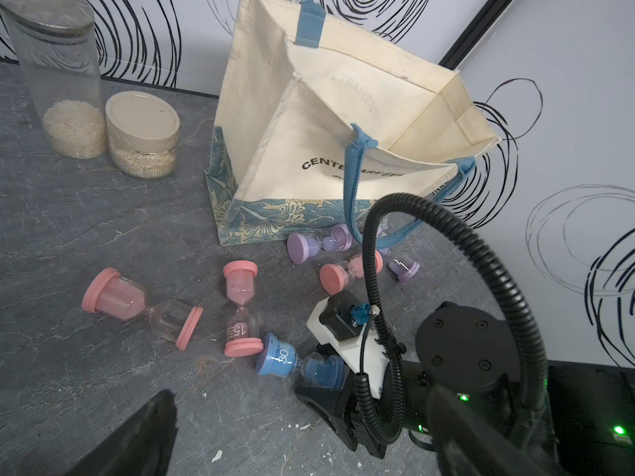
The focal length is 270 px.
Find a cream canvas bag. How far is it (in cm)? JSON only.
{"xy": [314, 146], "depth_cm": 29.0}
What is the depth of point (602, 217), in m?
0.50
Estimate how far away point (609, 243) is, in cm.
49.8
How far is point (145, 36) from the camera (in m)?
0.44
